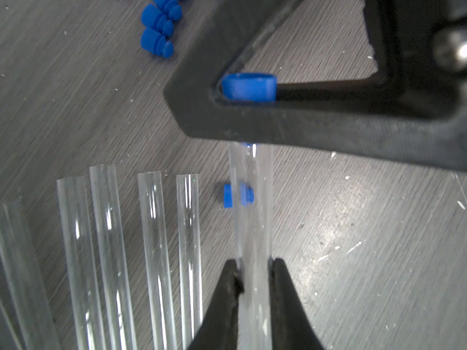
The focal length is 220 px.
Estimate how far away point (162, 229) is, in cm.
16.0
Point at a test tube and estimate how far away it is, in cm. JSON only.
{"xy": [102, 174], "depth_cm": 16.0}
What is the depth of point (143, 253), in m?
0.158
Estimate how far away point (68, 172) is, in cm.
15.9
